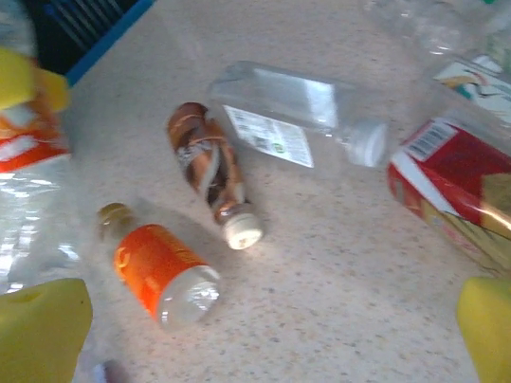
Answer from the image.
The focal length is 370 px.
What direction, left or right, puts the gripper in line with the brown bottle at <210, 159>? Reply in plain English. Easy: left.
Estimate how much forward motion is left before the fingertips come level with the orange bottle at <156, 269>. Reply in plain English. It's 148 mm.
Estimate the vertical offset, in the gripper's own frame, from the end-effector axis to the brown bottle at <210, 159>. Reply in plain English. Shift 82 mm down.
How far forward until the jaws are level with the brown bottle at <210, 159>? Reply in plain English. About 244 mm.
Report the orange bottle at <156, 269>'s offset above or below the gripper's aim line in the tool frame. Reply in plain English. You'd move 129 mm down.
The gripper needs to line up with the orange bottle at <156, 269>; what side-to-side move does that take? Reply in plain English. 86 mm to the left, approximately.
